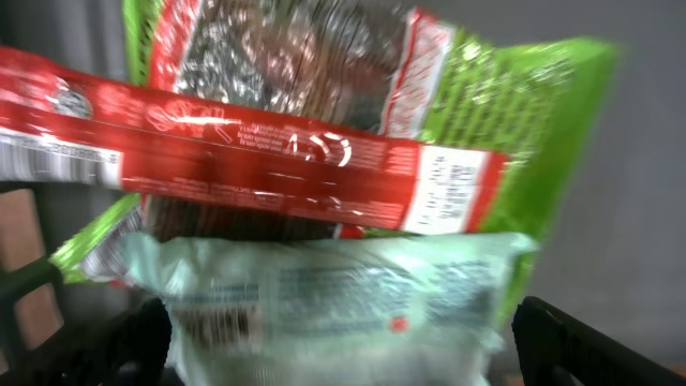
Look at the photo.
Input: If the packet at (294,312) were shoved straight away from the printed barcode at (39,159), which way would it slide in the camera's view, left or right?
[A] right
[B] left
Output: [A] right
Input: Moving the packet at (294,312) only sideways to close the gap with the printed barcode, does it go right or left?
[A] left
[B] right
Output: [A] left
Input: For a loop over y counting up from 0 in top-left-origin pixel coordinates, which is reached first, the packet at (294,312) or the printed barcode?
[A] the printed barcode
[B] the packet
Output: [A] the printed barcode
